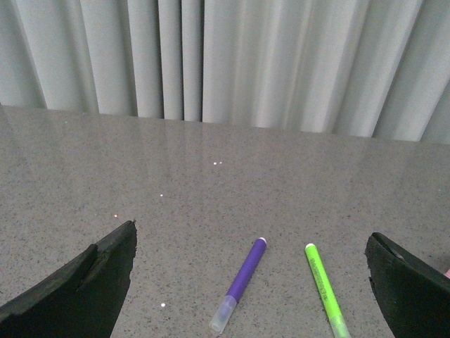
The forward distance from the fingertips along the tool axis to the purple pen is 10 cm.
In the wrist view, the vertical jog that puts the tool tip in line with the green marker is 21 cm down.
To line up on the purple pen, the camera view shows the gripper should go down.
